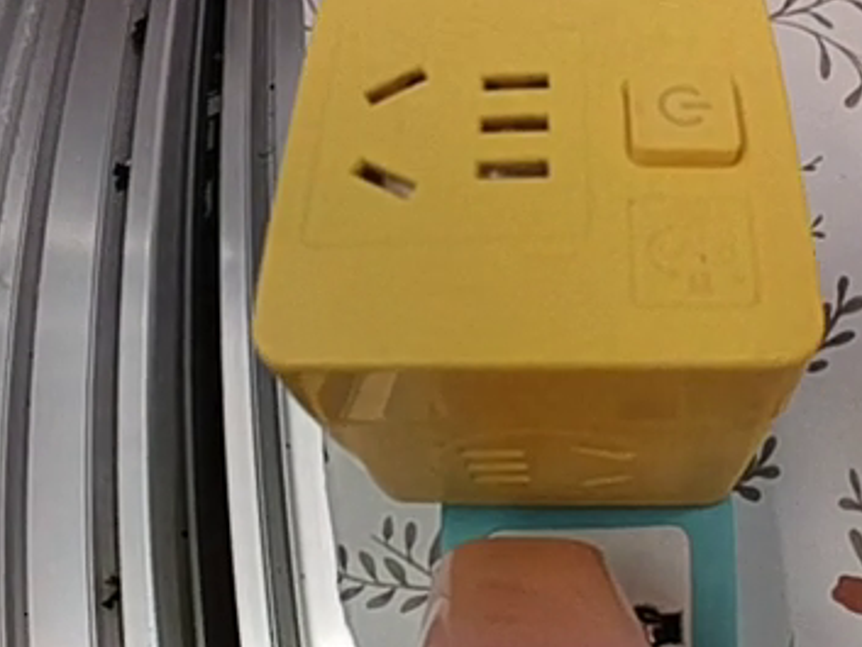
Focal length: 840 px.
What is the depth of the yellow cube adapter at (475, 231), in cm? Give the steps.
True size ≈ 5.7 cm
Edges: (269, 231), (809, 231)
Size in the image = 809 − 269 = 540 px
Distance from the camera = focal length × true size ÷ size in the image = 840 × 5.7 ÷ 540 = 8.9 cm
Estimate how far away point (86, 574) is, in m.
0.180
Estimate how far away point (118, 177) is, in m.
0.223
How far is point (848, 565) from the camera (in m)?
0.152
